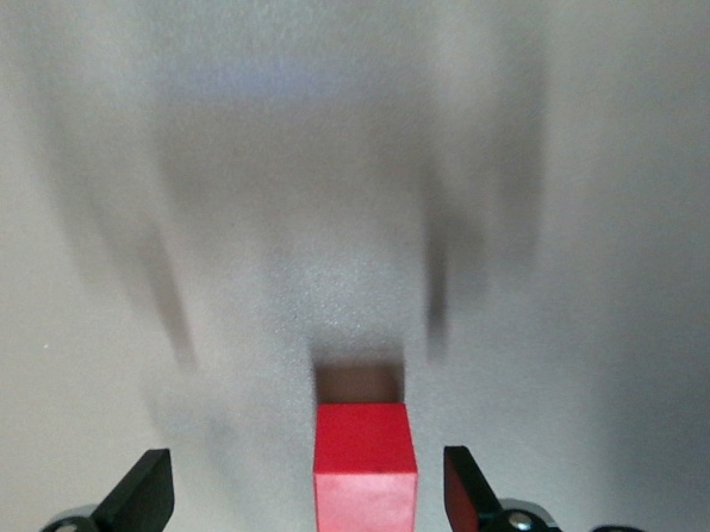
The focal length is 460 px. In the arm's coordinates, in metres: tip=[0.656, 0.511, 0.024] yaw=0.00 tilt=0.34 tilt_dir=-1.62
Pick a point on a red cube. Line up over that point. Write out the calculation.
Red cube: pixel (363, 488)
Going straight down, the gripper lands at: (308, 455)
Gap right in the picture ~ 0.019 m
Gap up in the picture ~ 0.001 m
Picture right, in the arm's axes = (cos(yaw), sin(yaw)) = (cos(0.00), sin(0.00)) = (1.000, 0.000)
Picture up, in the arm's axes = (-sin(yaw), cos(yaw)) = (0.000, 1.000)
Move = gap right * picture right + gap up * picture up = 0.019 * (1.000, 0.000) + 0.001 * (0.000, 1.000) = (0.019, 0.001) m
Goal = tip + move = (0.656, 0.511) + (0.019, 0.001) = (0.675, 0.512) m
Length of the move = sqrt(0.019**2 + 0.001**2) = 0.019 m
Lined up before moving (within 0.02 m)? 0.019 < 0.02, so yes
